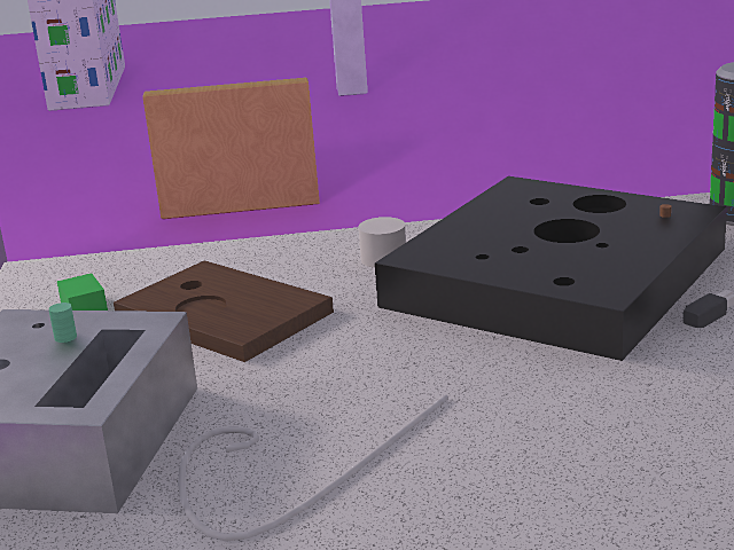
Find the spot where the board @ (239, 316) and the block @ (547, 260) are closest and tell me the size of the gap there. 3 cm
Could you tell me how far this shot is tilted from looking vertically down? 67 degrees
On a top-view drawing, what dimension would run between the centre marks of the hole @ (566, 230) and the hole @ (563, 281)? 10 cm
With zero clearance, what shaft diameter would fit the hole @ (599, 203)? 4 cm
